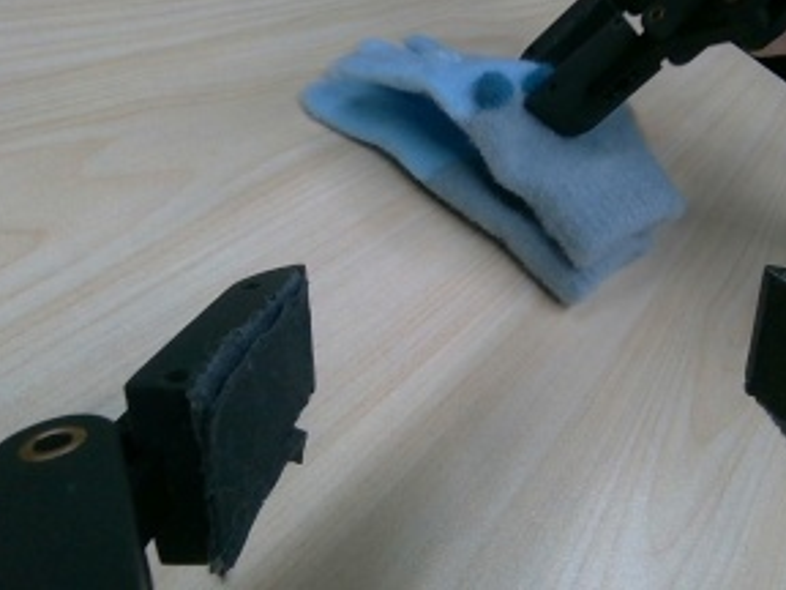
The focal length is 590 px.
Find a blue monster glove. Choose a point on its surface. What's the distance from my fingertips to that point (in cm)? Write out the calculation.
Where the fingertips would meet: pixel (531, 301), depth ≈ 11.4 cm
Blue monster glove: pixel (571, 198), depth ≈ 18.9 cm
Ahead = object depth - fingertip depth = 18.9 - 11.4 = 7.5 cm
Right of the fingertips ≈ 1.9 cm
Down from the fingertips ≈ -2.8 cm
Total distance = √(ahead² + right² + down²) = √(7.5² + 1.9² + (-2.8)²) = 8.2 cm
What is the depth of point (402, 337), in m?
0.167
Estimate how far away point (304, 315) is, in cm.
9.2
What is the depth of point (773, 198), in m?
0.313
